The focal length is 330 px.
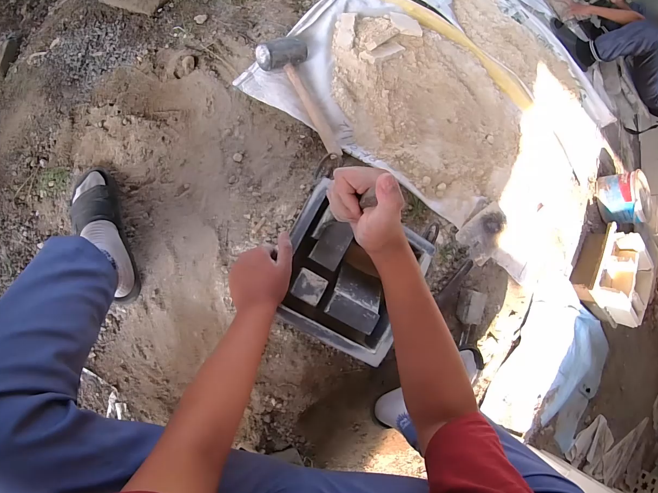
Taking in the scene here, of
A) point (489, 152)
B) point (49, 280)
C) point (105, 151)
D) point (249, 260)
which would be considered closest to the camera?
point (49, 280)

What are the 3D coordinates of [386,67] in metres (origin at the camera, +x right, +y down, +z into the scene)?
(0.137, -0.408, 0.673)

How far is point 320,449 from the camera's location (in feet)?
2.14

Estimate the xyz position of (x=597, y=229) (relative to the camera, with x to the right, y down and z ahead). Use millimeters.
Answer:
(958, -95, 902)

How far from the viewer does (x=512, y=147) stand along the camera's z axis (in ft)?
2.51

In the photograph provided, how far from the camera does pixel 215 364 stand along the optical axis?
13.70 inches

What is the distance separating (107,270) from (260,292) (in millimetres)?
252

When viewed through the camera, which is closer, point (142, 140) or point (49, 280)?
point (49, 280)

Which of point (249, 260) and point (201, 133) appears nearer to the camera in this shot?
point (249, 260)

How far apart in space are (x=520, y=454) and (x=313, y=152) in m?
0.68

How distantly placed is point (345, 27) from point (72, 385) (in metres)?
0.81

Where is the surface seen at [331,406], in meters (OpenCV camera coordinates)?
(0.011, 0.340, 0.654)

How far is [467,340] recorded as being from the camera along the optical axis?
0.73m

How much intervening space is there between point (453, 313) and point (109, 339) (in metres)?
0.77

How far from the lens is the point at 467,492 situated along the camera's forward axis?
0.22 m

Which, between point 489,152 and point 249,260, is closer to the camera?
point 249,260

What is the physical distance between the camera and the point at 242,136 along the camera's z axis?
2.131 ft

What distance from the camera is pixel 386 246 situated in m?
0.37

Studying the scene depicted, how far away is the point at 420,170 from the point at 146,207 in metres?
0.58

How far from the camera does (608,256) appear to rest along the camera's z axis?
75.3 centimetres

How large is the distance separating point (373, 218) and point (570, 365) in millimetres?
998

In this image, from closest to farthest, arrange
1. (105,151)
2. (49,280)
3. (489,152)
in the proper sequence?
(49,280)
(105,151)
(489,152)

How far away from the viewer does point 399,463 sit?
696 millimetres
